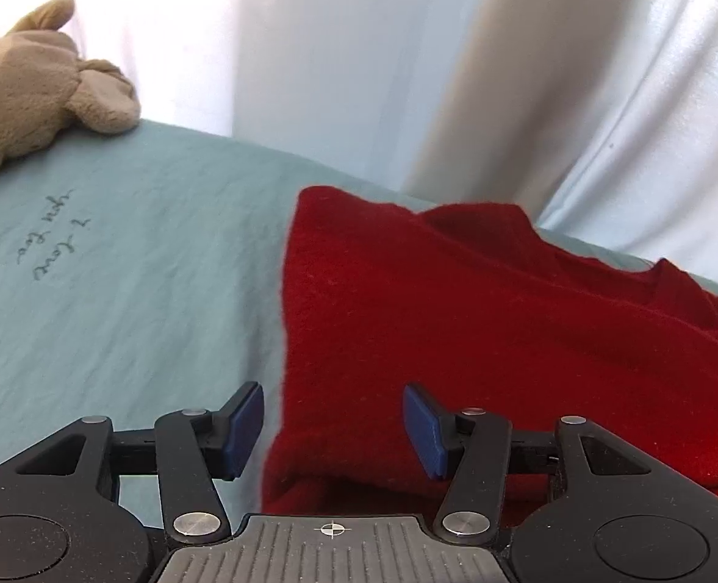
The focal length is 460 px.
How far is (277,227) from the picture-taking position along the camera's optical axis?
305 millimetres

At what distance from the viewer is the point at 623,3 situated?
270 mm

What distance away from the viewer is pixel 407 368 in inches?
8.05

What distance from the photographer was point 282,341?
0.796 ft

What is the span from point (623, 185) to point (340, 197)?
0.957ft

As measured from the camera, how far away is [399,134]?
0.390 meters

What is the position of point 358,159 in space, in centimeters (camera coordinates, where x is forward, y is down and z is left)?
(41.3, -12.2, 0.0)

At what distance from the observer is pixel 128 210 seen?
0.950ft

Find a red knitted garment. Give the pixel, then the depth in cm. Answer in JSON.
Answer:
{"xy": [512, 318], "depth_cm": 24.9}

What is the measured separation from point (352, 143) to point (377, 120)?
3.3 centimetres

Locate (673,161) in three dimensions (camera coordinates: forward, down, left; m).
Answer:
(0.353, -0.122, -0.307)

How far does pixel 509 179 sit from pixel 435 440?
35.9 centimetres

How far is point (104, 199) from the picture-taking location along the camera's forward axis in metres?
0.291

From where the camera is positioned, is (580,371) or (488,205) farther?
(488,205)

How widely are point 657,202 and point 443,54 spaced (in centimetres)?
26.7

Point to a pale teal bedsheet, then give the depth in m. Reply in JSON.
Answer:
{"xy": [85, 305], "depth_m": 0.229}

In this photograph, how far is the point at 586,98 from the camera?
341 millimetres

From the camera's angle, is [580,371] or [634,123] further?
[634,123]

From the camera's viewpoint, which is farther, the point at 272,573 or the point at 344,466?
the point at 344,466
